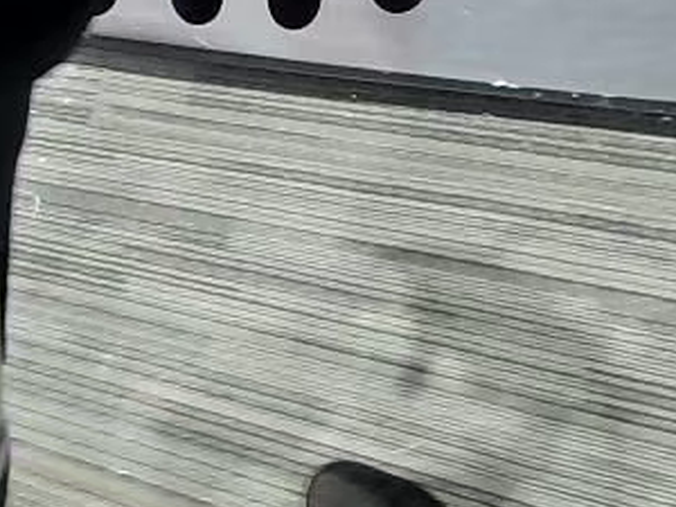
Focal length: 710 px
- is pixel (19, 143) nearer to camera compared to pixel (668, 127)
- Yes
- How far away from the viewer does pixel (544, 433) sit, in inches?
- Maybe 22.3 in.
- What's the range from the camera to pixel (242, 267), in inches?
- Roughly 25.0 in from the viewpoint.
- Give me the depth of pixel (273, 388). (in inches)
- Somewhere near 24.0 in.
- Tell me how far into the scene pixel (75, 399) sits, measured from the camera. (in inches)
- Close to 25.5 in.
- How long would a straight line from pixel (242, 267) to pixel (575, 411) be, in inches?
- Around 11.3 in, point to point.
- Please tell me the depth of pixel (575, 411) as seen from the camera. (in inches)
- Depth: 22.2 in.
